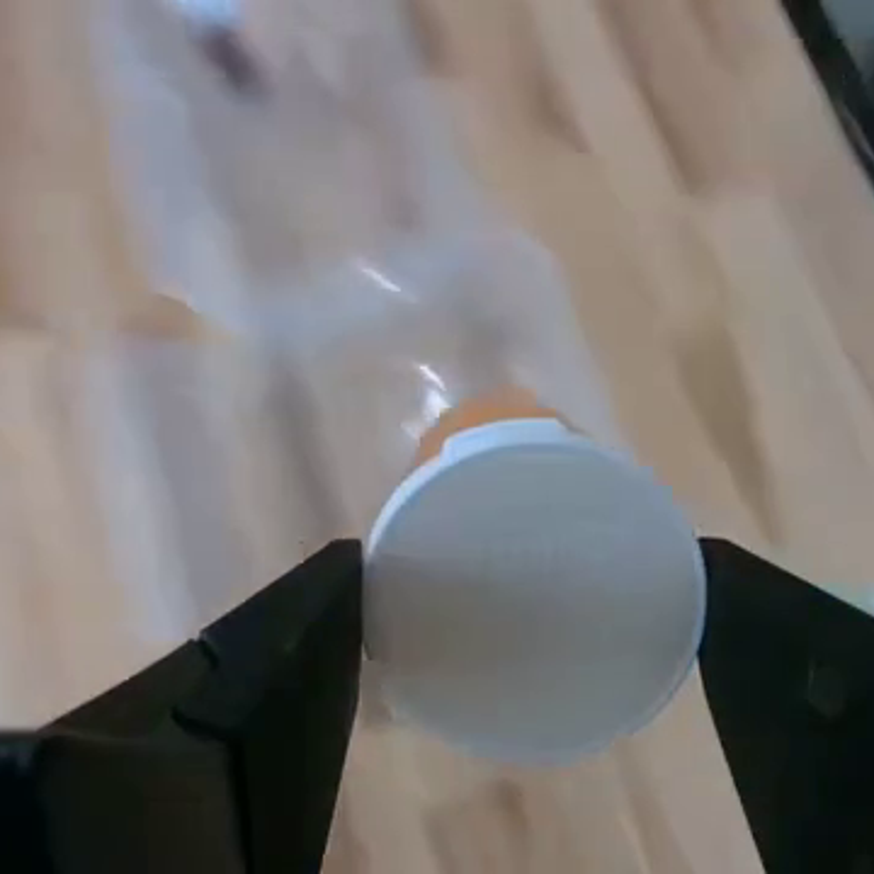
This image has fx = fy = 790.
Prompt: How wide is the white cap at pixel <530, 596>, for grasping purposes (inches)? Number only.
Response: 1.7

Prompt: From the camera, how far is the white cap at pixel <530, 596> (inches)? Number only.
Response: 3.8

